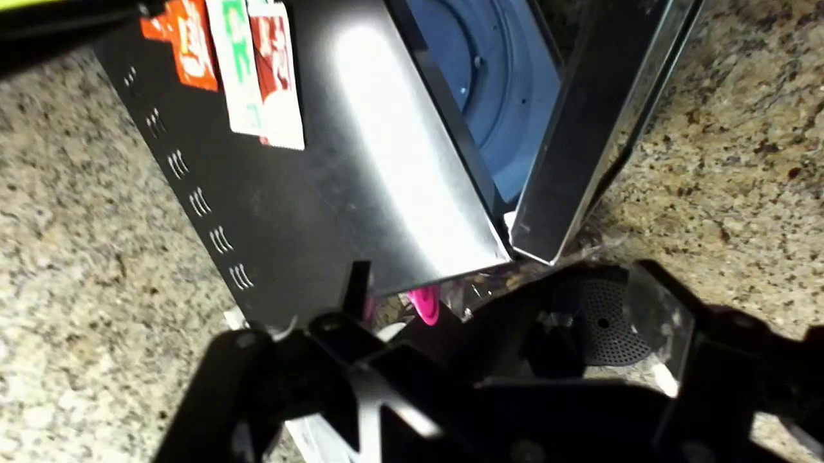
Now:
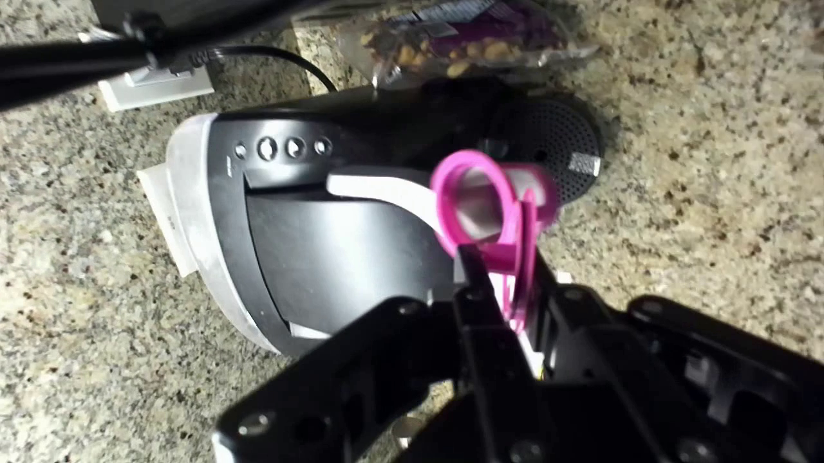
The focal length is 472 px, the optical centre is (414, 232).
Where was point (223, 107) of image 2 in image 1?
hidden
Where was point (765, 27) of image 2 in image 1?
[772, 202]
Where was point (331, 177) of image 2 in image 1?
hidden
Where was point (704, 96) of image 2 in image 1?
[737, 258]
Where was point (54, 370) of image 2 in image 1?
out of view
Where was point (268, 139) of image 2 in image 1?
hidden
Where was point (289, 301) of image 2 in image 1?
out of view
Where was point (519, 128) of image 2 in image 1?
[578, 303]
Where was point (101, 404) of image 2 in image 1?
out of view
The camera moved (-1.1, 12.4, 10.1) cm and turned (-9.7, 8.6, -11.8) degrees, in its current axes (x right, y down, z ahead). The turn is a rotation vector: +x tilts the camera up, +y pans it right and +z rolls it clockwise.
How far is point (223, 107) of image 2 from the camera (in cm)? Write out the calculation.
Same point in image 1: hidden, so can't triangulate
Depth by eye ≈ 53.9 cm
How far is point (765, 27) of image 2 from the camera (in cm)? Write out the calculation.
Same point in image 1: (772, 202)
Lens distortion: small
With the camera's turn undone = (772, 202) rotated by (9.7, -8.6, 11.8) degrees = (681, 189)
Shift in y = 189 - 27 = 162 px
Pixels from centre = 189 - 232 = -43 px
Depth = (focal length × move down - pixels from centre × move ahead) / shift = (472 × 12.4 - (-43) × 10.1) / 162 = (5852.8 - (-434.3)) / 162 = 6287.1 / 162 = 38.8 cm
